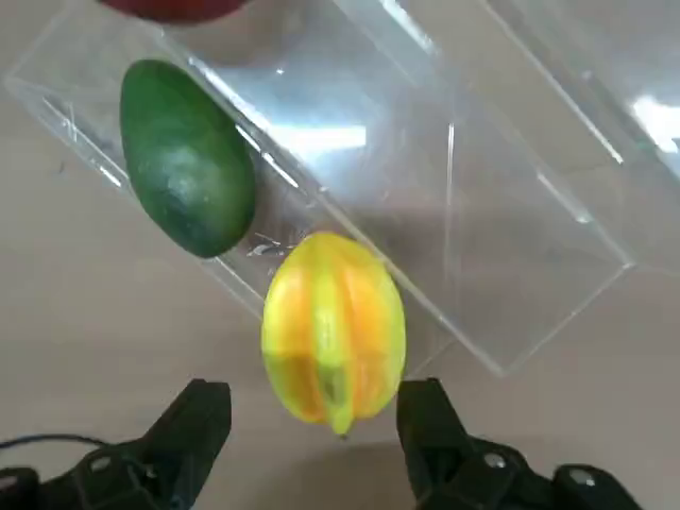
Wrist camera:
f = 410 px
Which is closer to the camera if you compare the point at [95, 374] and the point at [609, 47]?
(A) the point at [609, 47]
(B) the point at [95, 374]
(A)

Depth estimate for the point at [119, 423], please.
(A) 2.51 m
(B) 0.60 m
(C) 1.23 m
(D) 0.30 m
(D)

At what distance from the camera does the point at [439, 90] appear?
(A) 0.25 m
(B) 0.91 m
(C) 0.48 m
(A)

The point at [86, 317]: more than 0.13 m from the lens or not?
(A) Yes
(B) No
(A)

